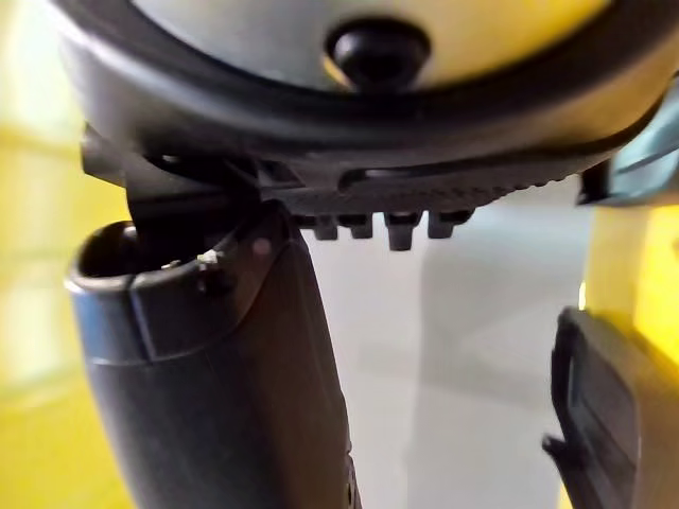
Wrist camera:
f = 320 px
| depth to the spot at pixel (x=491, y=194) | 8.4 cm |
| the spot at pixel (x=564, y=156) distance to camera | 7.1 cm |
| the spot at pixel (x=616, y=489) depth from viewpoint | 10.1 cm |
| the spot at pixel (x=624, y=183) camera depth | 10.5 cm |
